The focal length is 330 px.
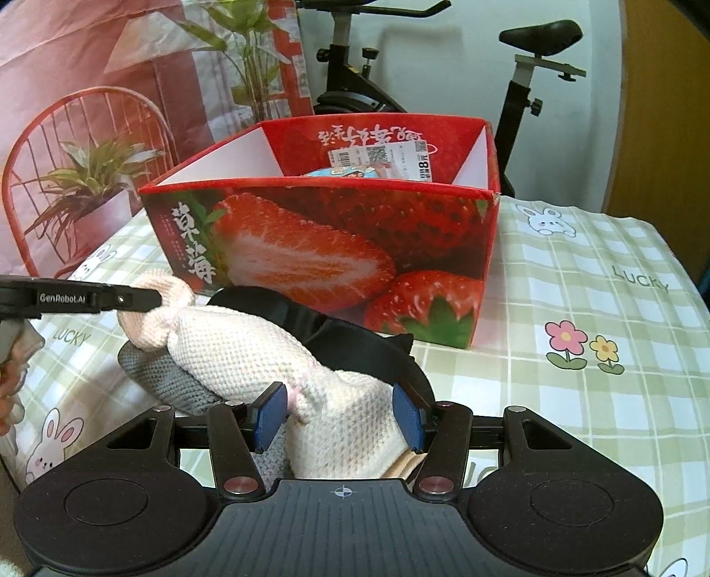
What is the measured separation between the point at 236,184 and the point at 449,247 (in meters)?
0.149

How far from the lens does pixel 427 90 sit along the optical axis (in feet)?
3.347

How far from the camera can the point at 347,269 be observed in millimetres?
230

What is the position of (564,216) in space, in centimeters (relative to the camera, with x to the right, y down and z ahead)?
(32.0, -13.5, 38.1)

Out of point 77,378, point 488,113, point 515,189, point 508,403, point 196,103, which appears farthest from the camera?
point 515,189

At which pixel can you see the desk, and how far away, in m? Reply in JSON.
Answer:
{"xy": [598, 275], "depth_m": 0.277}

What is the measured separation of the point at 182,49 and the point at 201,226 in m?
0.630

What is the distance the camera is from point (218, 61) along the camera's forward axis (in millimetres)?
605

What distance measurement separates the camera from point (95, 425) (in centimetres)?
22.4

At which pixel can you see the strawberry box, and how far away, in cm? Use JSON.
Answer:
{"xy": [320, 239], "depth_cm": 22.0}

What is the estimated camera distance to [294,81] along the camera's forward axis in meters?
0.823

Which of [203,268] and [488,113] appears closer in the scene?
[203,268]

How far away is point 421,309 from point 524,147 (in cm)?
113.8

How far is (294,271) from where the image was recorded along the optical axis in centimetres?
25.1

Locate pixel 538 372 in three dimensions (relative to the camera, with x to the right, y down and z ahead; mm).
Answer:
(149, 46, 214)

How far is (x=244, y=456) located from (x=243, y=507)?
0.018 metres

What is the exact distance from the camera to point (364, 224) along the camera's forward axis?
0.654 feet

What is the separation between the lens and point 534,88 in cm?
80.1

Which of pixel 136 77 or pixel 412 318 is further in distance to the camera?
pixel 136 77
